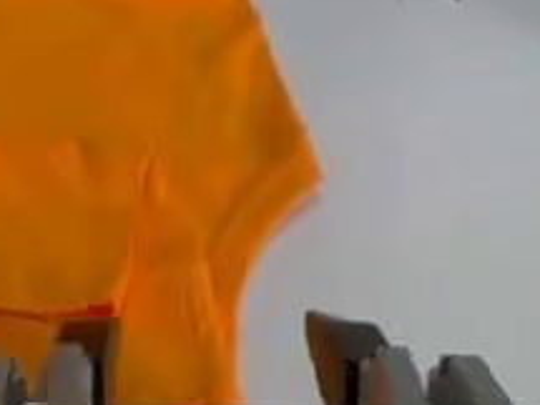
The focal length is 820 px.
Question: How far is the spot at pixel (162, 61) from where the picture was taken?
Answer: 40.9 cm

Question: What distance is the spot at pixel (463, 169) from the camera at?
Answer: 43.2 cm

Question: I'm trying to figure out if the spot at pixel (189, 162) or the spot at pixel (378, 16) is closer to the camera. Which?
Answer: the spot at pixel (189, 162)

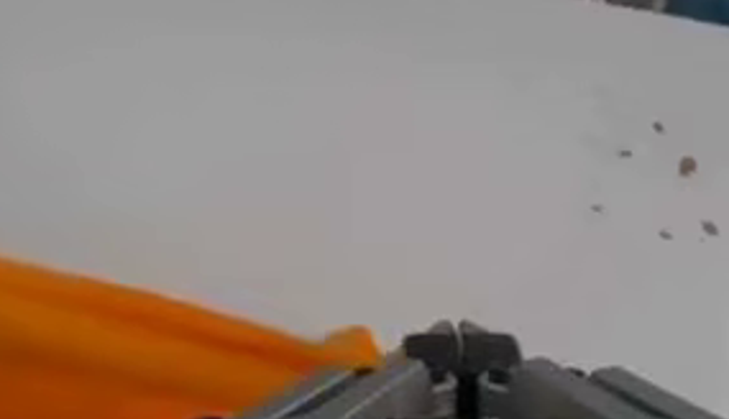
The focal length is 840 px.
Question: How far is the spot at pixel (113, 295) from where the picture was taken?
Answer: 30.7 cm

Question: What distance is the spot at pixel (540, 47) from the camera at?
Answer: 46.3 cm

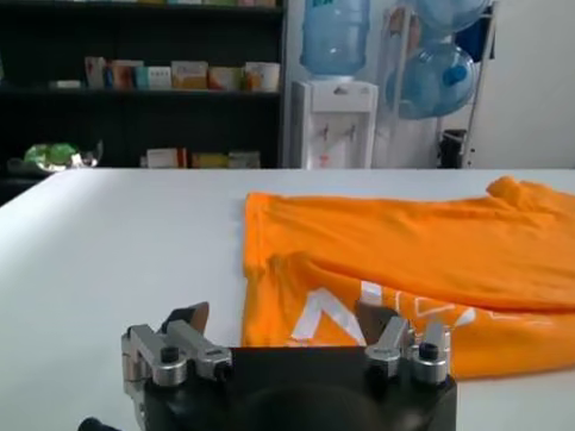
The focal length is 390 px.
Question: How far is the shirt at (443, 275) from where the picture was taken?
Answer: 35.6 cm

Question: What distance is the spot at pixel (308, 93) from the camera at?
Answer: 150.7 cm

